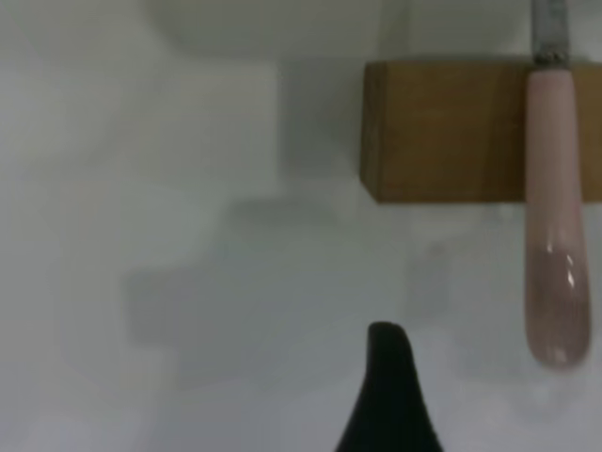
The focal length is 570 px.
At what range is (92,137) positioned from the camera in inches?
5.99

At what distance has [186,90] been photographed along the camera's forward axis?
0.151 m

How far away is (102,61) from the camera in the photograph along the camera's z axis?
148 mm

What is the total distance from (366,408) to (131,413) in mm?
106

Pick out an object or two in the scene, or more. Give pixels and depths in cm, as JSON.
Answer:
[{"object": "pink spoon", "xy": [555, 235], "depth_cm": 12.0}]

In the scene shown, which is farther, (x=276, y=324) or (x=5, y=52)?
(x=276, y=324)

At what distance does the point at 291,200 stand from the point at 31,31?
0.078 m

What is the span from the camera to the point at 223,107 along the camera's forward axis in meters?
0.152

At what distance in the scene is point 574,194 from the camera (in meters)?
0.121

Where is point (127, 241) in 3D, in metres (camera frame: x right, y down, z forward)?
(-0.050, 0.002, 0.160)

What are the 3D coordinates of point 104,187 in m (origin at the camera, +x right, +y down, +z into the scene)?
(-0.054, -0.012, 0.155)

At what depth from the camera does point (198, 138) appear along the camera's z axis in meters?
0.154

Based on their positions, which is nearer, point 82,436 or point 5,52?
point 5,52

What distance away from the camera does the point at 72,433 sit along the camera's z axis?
6.82 inches

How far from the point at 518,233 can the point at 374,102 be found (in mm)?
61

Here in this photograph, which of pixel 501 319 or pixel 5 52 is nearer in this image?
pixel 5 52

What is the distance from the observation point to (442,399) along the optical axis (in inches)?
6.99

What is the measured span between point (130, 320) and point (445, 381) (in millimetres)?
95
